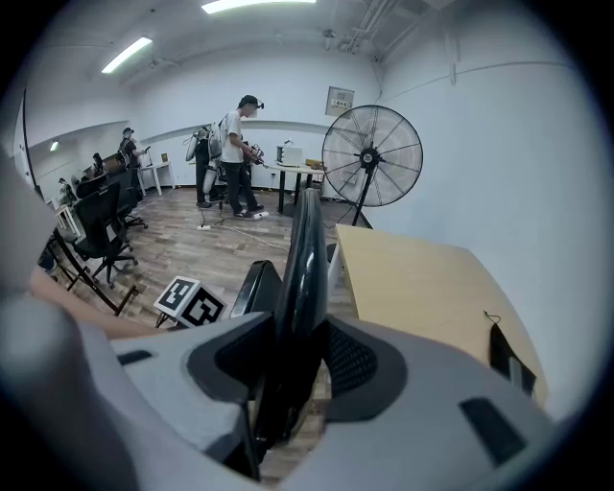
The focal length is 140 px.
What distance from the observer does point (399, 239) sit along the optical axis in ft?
1.99

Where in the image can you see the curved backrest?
(304, 258)

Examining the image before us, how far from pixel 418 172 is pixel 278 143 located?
2.68m

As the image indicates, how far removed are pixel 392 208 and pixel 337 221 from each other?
3.011 feet

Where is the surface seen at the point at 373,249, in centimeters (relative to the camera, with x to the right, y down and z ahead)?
(29.3, 1.3, 51.6)

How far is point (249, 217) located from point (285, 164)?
94.9cm

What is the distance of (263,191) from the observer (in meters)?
3.19

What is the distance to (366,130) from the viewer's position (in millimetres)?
847

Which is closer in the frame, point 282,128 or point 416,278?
point 416,278

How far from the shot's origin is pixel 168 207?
2263mm

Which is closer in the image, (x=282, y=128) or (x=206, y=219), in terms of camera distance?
(x=206, y=219)

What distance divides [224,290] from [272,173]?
269.6 centimetres

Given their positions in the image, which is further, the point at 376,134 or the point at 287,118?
the point at 287,118

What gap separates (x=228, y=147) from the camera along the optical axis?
1565 millimetres

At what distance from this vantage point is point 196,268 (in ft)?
4.18

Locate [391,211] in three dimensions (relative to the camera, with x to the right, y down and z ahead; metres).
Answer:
(1.260, -0.467, 1.698)

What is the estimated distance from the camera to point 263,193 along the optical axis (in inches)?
121.07

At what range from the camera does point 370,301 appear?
335 mm
